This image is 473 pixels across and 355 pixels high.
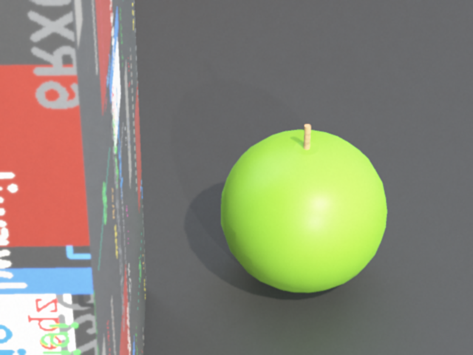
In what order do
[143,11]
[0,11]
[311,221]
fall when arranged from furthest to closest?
[143,11] → [311,221] → [0,11]

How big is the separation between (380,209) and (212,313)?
78 millimetres

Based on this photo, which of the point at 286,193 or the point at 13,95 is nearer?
the point at 13,95

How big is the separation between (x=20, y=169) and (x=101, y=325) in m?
0.053

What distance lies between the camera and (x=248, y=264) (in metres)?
0.491

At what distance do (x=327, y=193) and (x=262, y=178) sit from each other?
26 mm

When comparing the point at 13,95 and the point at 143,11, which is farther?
the point at 143,11

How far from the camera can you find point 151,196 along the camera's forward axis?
56.2cm

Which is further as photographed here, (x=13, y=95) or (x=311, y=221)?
(x=311, y=221)

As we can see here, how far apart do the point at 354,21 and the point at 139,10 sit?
0.119 meters

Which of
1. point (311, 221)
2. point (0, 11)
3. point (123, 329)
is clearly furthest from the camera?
point (311, 221)

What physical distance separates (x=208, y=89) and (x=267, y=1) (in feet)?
0.326

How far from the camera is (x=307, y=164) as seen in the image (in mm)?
479

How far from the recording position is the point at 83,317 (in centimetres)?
26.0

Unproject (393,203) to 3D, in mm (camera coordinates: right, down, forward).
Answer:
(69, 11, 559)

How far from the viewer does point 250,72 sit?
25.52 inches

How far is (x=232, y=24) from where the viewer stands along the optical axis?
2.260 feet

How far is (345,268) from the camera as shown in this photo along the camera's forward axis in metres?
0.484

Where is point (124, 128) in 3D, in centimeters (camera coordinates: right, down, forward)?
(-3.3, -1.4, 37.1)

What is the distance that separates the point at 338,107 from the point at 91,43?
1.226 ft

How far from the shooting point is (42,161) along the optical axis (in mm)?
237

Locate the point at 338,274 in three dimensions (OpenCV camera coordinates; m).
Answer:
(0.039, 0.037, 0.486)

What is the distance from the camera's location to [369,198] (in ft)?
1.582
